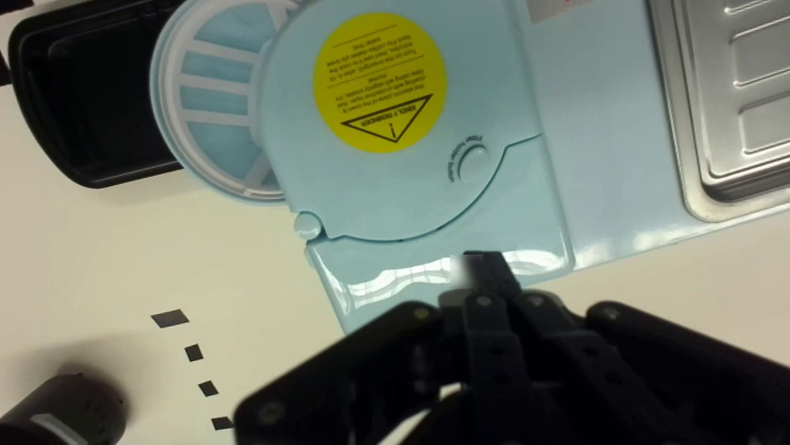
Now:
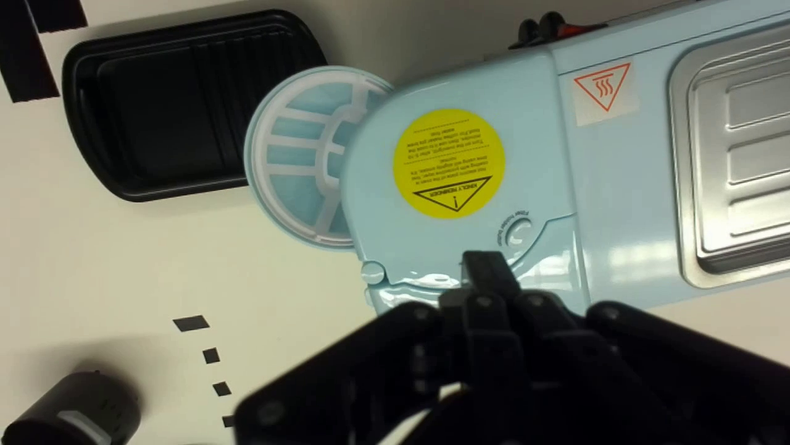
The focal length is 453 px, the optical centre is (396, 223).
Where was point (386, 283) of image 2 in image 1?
[324, 237]
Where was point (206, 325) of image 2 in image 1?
[185, 320]
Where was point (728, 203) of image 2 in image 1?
[737, 110]
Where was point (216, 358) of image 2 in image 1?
[199, 355]
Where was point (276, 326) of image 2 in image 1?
[258, 317]
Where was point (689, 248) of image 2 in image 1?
[691, 173]
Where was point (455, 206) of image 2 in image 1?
[393, 136]
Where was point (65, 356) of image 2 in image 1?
[47, 359]
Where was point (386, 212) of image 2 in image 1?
[313, 150]
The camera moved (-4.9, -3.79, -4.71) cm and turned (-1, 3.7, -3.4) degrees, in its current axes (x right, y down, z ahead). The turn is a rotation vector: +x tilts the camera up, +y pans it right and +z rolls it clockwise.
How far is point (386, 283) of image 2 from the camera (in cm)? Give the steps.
Same point in image 1: (324, 237)
Lens distortion: small
Corrected for the turn = (324, 237) rotated by (1, -3.7, 3.4) degrees = (293, 224)
Shift in x = 293 − 386 = -93 px
Pixels from centre = 293 − 396 = -103 px
Depth = (focal length × move right − pixels from centre × move ahead) ÷ shift = (453 × (-4.9) − (-103) × (-4.71)) ÷ (-93) = (-2219.7 − 485.13) ÷ (-93) = -2704.83 ÷ (-93) = 29.1 cm
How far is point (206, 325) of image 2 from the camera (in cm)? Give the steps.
Same point in image 1: (185, 320)
Lens distortion: small
Corrected for the turn = (185, 320) rotated by (1, -3.7, 3.4) degrees = (144, 301)
Shift in x = 144 − 206 = -62 px
Pixels from centre = 144 − 396 = -252 px
Depth = (focal length × move right − pixels from centre × move ahead) ÷ shift = (453 × (-4.9) − (-252) × (-4.71)) ÷ (-62) = (-2219.7 − 1186.92) ÷ (-62) = -3406.62 ÷ (-62) = 54.9 cm
